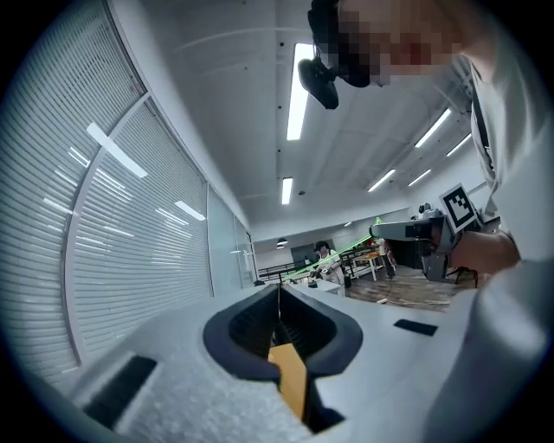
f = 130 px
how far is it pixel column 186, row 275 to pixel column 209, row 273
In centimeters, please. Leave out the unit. 35.5
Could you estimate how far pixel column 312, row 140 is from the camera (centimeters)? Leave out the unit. 275.7
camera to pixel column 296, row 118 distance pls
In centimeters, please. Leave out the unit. 139.9
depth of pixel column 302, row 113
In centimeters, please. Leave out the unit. 133.5
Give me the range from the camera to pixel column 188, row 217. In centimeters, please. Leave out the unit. 95.6
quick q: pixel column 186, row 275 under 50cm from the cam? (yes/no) no
